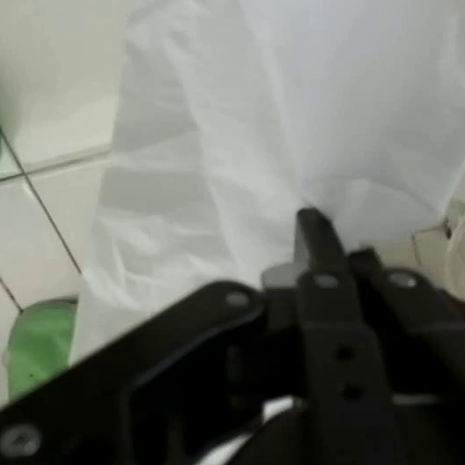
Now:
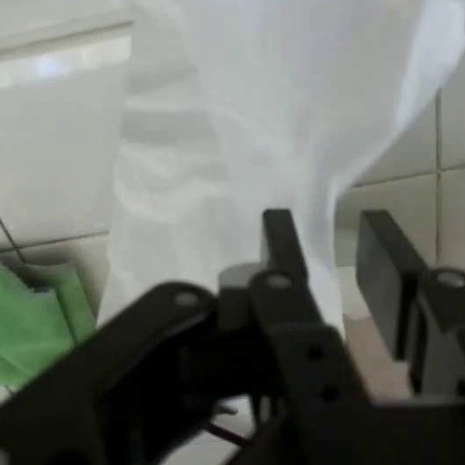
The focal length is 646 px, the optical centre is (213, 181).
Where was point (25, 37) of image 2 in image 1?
[100, 148]
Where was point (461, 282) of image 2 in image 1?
on the gripper
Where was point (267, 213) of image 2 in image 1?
moved
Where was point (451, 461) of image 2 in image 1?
on the gripper
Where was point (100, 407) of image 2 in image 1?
on the gripper
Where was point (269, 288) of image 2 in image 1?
on the gripper
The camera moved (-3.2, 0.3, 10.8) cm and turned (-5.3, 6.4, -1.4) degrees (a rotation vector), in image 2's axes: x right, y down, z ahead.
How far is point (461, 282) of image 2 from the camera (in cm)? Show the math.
Match in image 1: it moves with the camera, so can't triangulate
Estimated depth ≈ 12.7 cm
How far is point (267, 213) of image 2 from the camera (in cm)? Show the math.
Match in image 1: it moved, so can't triangulate
Estimated depth ≈ 16.6 cm
